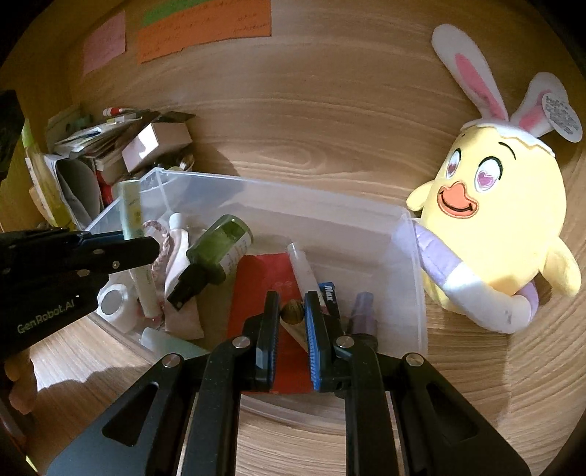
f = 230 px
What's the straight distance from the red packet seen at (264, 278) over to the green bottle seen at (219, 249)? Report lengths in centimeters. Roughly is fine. Roughly 5 centimeters.
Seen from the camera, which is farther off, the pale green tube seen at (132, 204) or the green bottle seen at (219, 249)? The green bottle.
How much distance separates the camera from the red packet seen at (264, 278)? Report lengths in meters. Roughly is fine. Roughly 0.19 meters.
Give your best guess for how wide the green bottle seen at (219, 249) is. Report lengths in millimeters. Roughly 41 millimeters.
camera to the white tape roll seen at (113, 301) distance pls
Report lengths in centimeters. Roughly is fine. Roughly 15 centimeters.
